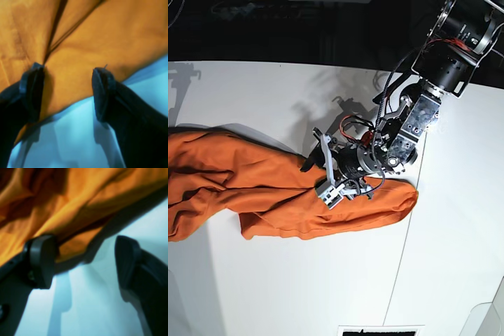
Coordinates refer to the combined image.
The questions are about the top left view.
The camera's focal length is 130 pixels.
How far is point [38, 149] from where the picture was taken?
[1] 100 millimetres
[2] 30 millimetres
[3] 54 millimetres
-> 1
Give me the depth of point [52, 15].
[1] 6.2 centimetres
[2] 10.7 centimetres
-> 2
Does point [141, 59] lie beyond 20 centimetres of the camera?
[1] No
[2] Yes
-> 1
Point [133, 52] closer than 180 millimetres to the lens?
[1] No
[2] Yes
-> 2
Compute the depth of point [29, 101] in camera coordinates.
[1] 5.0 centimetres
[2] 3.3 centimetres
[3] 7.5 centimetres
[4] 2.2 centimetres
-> 3
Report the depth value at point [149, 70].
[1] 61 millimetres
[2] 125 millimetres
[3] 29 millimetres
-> 2
